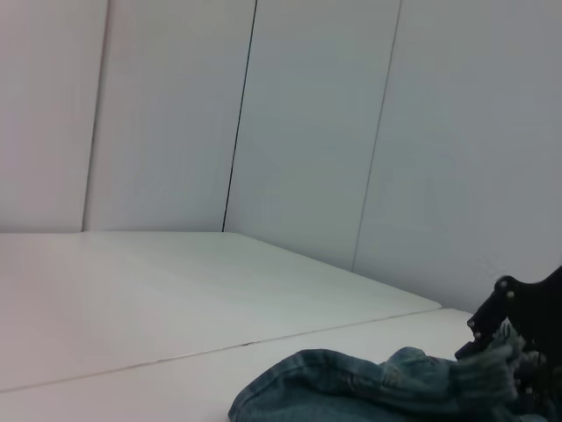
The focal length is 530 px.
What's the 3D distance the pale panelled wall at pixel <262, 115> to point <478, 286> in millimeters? 635mm
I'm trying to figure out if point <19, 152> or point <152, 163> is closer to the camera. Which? point <19, 152>
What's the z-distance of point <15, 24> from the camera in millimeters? 910mm
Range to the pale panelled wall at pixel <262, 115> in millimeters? 1299mm
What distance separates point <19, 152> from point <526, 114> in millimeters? 879mm
